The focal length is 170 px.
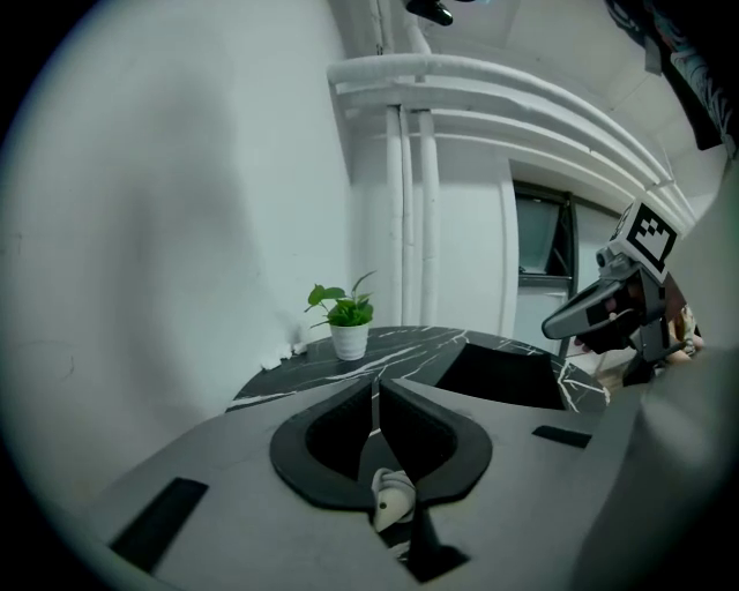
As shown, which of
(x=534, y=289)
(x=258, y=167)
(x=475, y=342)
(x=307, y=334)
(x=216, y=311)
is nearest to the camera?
(x=216, y=311)

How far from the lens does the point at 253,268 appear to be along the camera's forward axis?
0.343 meters

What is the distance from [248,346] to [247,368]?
4.9 cm

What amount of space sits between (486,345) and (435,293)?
43.1 centimetres

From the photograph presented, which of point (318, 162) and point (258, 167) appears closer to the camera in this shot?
point (258, 167)

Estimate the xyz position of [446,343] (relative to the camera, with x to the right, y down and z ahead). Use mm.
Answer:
(236, 154, 523)

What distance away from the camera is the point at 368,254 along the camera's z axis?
3.499 feet

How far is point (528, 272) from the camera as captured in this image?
130.7 cm

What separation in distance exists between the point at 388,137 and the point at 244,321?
1121mm

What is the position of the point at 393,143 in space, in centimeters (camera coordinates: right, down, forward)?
(11.5, -83.8, 77.9)

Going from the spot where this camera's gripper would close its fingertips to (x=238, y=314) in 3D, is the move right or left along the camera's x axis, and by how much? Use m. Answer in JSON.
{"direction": "left", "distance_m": 0.280}

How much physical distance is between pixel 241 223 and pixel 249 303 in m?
0.171

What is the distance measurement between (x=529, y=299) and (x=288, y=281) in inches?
71.28

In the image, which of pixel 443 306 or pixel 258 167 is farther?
pixel 443 306

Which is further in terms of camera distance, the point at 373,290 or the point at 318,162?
the point at 373,290

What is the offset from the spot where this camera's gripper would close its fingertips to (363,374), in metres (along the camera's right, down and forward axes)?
(-0.029, 0.124, 0.261)

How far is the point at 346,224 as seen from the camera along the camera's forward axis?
98.9 cm

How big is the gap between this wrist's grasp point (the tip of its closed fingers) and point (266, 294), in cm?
39.1

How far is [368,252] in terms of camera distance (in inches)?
41.93

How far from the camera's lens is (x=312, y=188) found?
0.574 metres

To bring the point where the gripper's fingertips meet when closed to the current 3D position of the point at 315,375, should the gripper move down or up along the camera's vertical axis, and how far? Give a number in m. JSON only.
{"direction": "down", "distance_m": 0.127}

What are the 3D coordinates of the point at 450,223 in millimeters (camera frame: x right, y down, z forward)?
(480, -442, 970)

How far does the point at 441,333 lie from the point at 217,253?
0.690 metres

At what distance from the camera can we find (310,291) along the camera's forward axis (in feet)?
1.998

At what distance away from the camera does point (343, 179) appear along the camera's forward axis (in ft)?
2.963

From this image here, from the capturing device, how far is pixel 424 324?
2.935ft

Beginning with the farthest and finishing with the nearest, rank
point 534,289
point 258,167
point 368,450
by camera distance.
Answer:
point 534,289
point 258,167
point 368,450
